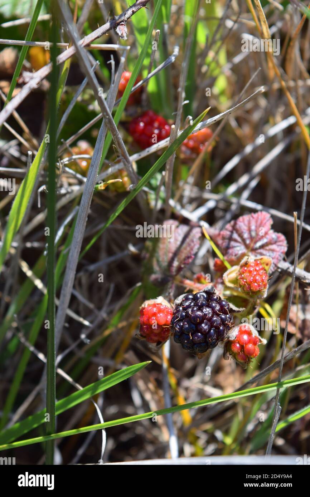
By my estimate, the green plant stem located at (53, 242) is 12.8cm from the camera.
By my estimate, the ripe black blackberry located at (201, 321) is 14.0cm from the camera.
By my estimate, the unripe red berry located at (155, 320) is 14.7cm from the camera.
By my estimate, the spot at (147, 266) is 17.0cm from the camera.
By my estimate, the spot at (99, 210) is 19.1cm from the camera.
By my estimate, the spot at (222, 323) is 14.4cm from the camera.
